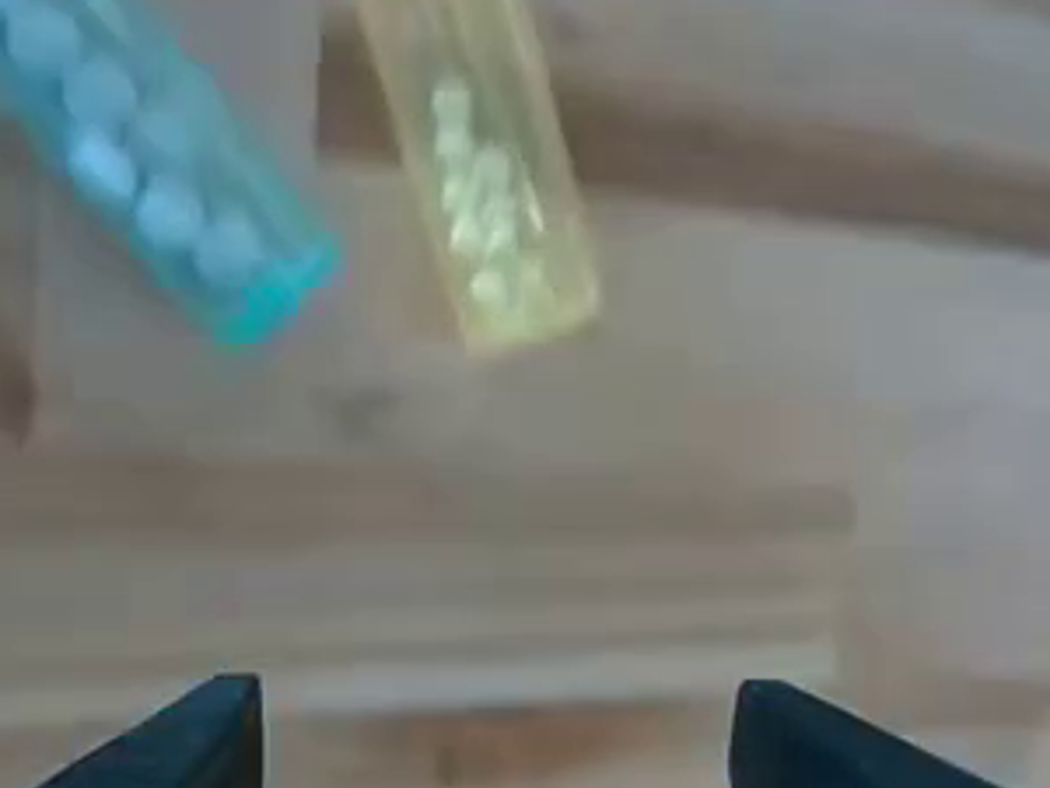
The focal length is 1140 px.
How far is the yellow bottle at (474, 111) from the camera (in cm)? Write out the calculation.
Real span: about 2.5 cm
Opposite edges: (396, 129), (550, 94)
Span in pixels = sqrt((550 - 396)^2 + (129 - 94)^2) = 158 px
Depth = focal length * real span / span in pixels = 1140 * 2.5 / 158 = 18.0 cm
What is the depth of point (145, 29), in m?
0.155
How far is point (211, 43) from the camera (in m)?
0.161
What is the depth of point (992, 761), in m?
0.246
